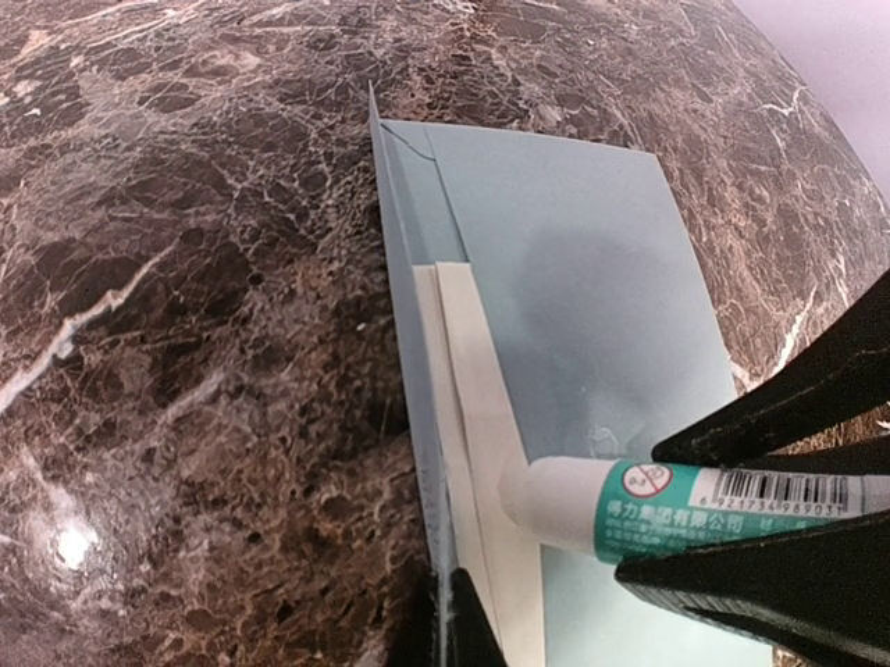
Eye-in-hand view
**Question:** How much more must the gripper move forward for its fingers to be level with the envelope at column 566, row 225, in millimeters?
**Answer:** 83 mm

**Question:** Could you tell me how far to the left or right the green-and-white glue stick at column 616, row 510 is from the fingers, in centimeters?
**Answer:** 3.2 cm to the right

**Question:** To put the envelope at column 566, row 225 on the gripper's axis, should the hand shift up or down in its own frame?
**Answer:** up

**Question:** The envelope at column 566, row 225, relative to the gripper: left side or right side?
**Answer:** right

